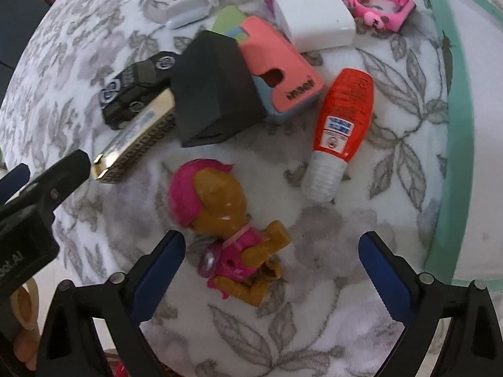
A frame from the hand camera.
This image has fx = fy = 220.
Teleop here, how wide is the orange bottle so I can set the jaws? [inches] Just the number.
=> 1.0
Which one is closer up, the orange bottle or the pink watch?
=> orange bottle
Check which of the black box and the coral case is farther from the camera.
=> coral case
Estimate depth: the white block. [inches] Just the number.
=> 4.2
